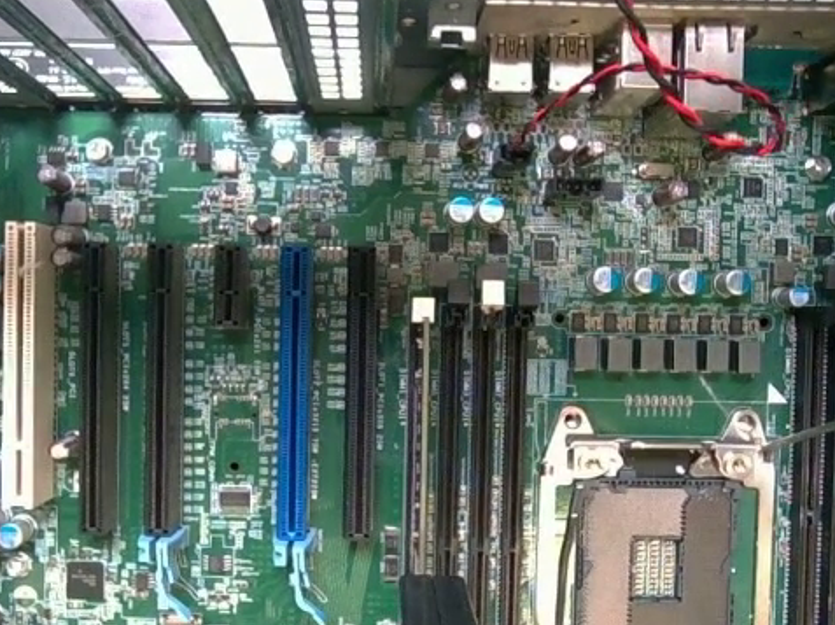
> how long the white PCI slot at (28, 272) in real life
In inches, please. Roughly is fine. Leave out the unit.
3
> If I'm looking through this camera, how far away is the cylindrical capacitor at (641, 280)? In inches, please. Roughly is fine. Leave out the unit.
8
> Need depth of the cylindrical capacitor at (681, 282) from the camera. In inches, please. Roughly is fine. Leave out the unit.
8
